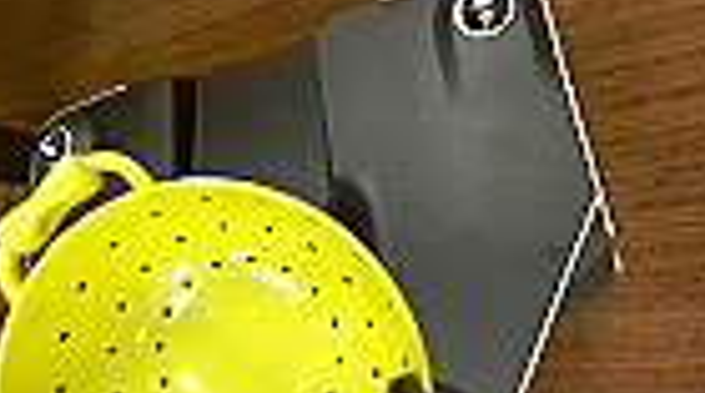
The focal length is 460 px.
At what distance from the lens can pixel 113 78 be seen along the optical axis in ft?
2.754

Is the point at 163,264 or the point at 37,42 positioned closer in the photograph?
the point at 163,264

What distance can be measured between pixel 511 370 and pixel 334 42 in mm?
358

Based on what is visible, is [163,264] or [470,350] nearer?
[163,264]

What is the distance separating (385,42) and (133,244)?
0.382 metres

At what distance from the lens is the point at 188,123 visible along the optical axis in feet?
1.888

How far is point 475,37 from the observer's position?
0.436 meters

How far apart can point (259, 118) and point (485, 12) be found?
27.8 cm

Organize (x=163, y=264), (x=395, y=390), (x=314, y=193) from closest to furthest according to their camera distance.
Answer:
(x=395, y=390) < (x=163, y=264) < (x=314, y=193)

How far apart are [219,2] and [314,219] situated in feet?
2.527

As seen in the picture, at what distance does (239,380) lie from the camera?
0.149m

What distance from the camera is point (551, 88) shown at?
16.11 inches

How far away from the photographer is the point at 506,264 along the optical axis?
1.261 ft

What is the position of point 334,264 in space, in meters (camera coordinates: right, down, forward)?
(-0.006, 0.022, 0.145)

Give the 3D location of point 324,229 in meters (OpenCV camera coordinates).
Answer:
(-0.008, 0.010, 0.139)

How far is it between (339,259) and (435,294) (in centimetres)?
27.4

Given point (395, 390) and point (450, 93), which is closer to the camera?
point (395, 390)

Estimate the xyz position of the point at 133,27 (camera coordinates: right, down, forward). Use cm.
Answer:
(-40.5, -31.3, 84.1)

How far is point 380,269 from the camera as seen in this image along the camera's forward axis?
0.136 meters

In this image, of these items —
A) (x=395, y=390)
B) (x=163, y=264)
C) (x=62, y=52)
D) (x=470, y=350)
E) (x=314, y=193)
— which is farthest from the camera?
(x=62, y=52)

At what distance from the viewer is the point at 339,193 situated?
1.467ft

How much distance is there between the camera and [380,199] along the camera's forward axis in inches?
17.06

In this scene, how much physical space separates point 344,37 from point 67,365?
419 mm
